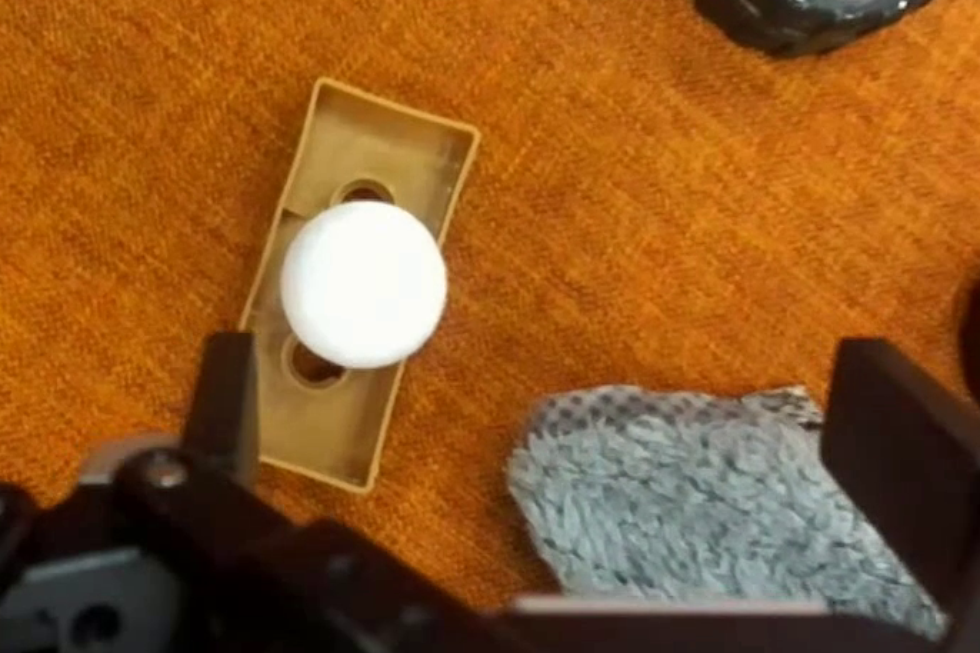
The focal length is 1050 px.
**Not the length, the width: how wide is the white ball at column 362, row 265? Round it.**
4 centimeters.

